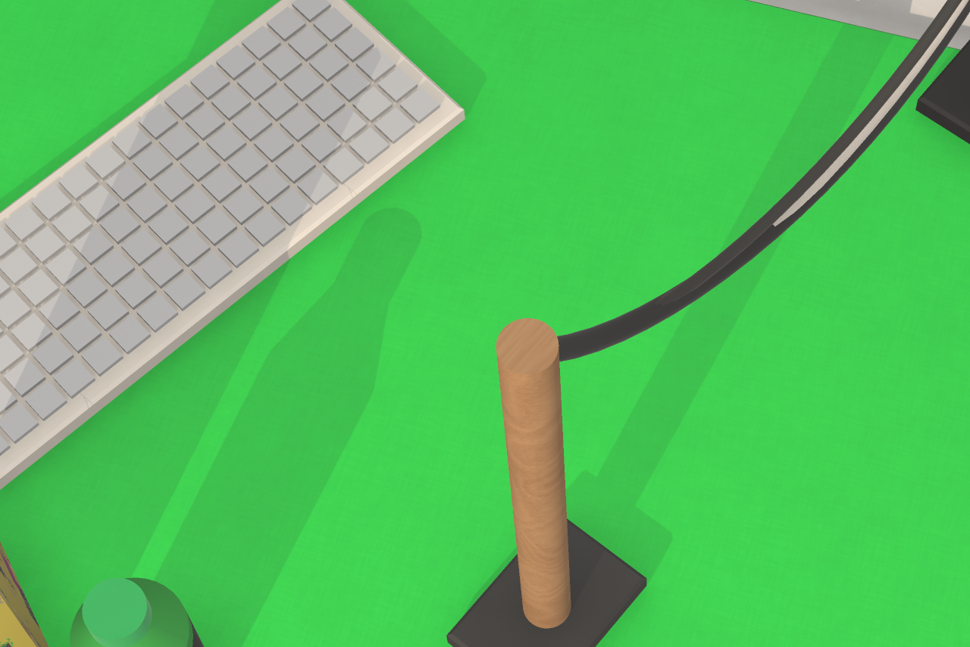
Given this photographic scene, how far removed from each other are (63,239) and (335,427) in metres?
0.189

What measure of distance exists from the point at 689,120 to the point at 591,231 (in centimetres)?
9.0

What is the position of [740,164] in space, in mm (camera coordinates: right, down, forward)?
(143, -89, 1267)

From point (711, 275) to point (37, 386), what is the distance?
1.298 feet

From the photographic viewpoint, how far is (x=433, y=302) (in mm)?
1237

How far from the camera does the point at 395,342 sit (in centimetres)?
122.8

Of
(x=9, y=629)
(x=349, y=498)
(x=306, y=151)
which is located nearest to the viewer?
(x=9, y=629)

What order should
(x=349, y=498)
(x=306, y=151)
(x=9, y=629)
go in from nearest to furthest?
1. (x=9, y=629)
2. (x=349, y=498)
3. (x=306, y=151)

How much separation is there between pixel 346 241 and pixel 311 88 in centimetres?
9.4

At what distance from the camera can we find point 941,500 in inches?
46.09

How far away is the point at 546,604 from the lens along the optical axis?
1.103 metres

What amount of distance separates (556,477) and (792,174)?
356mm

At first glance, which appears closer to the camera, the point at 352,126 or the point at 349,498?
the point at 349,498

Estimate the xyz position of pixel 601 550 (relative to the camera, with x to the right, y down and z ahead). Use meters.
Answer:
(0.059, 0.115, 1.152)

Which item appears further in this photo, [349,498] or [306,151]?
[306,151]

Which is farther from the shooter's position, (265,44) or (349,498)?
(265,44)

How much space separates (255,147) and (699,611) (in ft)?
1.188

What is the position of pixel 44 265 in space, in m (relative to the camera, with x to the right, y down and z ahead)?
(-0.242, -0.032, 1.244)

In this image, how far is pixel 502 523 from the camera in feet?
3.862

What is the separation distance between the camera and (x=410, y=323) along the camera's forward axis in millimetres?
1232

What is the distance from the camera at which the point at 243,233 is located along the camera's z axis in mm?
1243

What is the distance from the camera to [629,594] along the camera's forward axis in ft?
3.744

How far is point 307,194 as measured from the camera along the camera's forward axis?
1252 mm
